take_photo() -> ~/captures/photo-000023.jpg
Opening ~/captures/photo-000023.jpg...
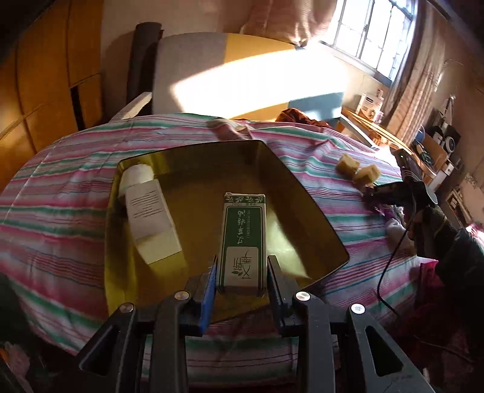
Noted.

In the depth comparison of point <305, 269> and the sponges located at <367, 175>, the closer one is point <305, 269>.
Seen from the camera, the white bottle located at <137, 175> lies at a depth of 25.8 cm.
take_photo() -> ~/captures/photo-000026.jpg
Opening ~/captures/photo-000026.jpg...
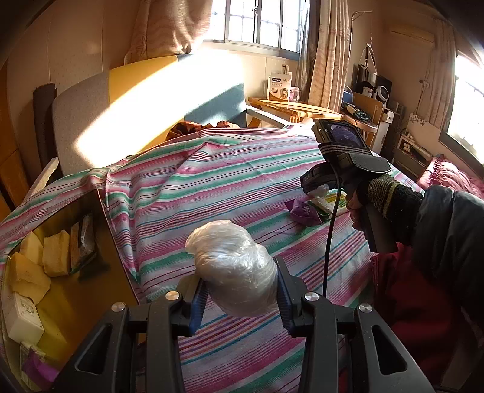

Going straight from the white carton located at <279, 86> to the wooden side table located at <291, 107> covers 23.0 cm.
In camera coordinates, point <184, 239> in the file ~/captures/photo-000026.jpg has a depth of 25.4 cm.
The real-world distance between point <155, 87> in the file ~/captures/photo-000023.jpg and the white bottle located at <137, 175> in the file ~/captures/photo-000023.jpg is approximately 84.0 cm.
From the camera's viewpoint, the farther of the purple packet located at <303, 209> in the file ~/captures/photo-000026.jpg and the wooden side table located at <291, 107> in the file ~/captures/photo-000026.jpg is the wooden side table.
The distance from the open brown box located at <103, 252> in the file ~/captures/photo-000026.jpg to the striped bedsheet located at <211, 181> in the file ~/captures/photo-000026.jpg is 24.5 cm.
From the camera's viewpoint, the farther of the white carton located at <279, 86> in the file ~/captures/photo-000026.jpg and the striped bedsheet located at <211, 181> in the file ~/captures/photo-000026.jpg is the white carton.
